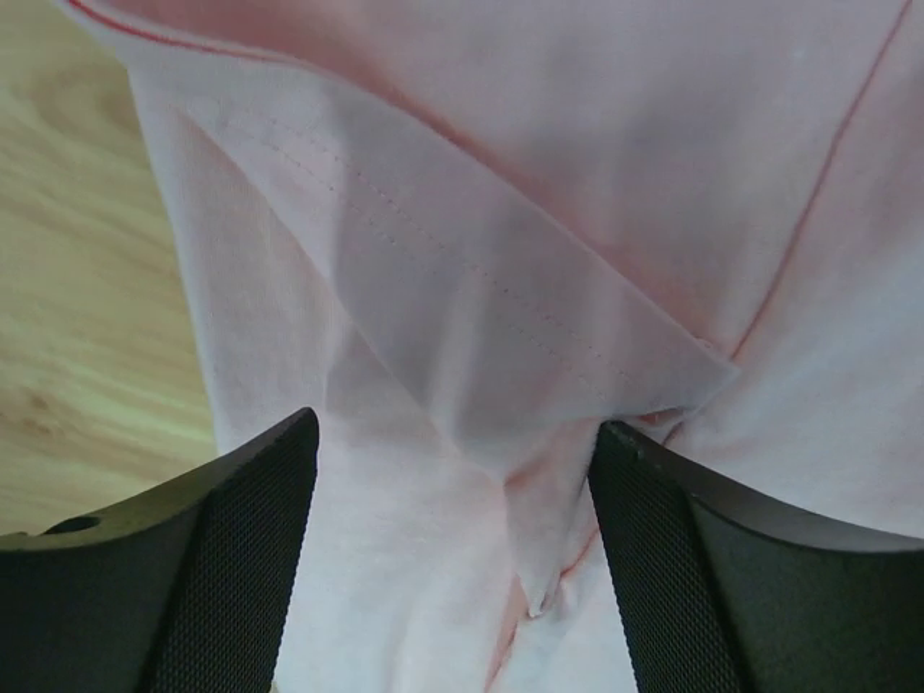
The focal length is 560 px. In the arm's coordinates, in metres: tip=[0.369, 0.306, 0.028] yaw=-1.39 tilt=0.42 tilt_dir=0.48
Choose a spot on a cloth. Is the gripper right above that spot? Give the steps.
Cloth: pixel (482, 230)
Going straight down, the gripper lands at: (451, 420)
Error right in the image ≈ 0.006 m
Error up in the image ≈ 0.052 m
Image right, in the arm's axes = (cos(yaw), sin(yaw)) = (cos(-1.39), sin(-1.39)) = (0.180, -0.984)
Image up, in the arm's axes = (-sin(yaw), cos(yaw)) = (0.984, 0.180)
Move = error right × image right + error up × image up = 0.006 × (0.180, -0.984) + 0.052 × (0.984, 0.180) = (0.052, 0.003) m
Target = tip + move = (0.369, 0.306) + (0.052, 0.003) = (0.421, 0.309) m
Length of the move = √(0.052² + 0.003²) = 0.052 m
Lined up (within 0.02 m)? 0.052 ≥ 0.02, so no
